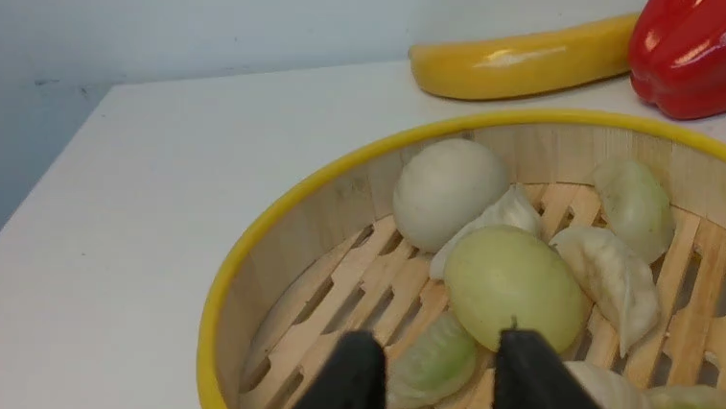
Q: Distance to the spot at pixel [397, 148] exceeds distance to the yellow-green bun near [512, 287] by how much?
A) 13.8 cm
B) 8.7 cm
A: B
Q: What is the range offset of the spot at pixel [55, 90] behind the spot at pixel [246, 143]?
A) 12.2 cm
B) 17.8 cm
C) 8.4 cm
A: A
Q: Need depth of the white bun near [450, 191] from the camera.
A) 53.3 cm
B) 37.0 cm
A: B
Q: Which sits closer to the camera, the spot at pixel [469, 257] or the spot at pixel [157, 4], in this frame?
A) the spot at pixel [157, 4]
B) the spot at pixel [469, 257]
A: B
